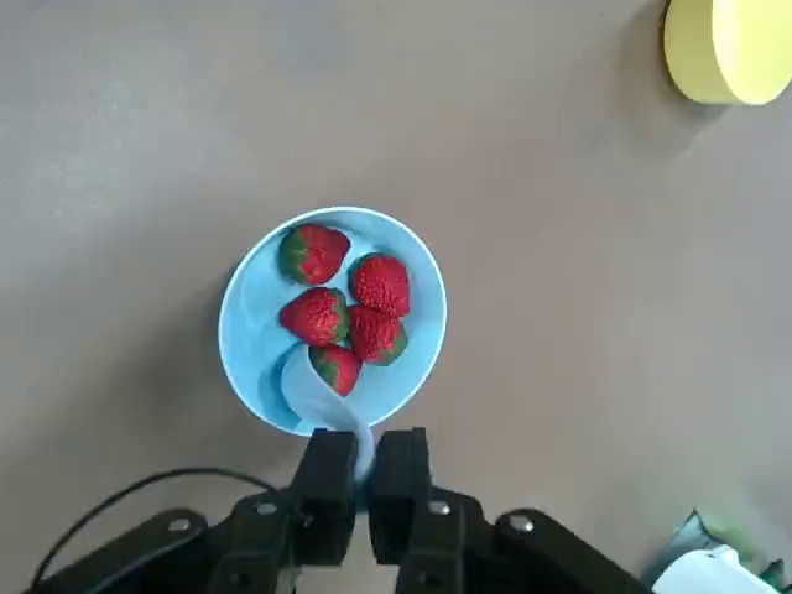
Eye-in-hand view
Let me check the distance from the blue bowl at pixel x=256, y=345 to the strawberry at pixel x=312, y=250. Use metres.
0.061 metres
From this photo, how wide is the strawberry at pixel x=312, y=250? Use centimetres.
3.1 centimetres
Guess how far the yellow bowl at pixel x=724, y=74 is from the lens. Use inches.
13.3 inches
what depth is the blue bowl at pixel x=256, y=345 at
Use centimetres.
25.5 centimetres
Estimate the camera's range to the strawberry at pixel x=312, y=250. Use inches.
9.5 inches
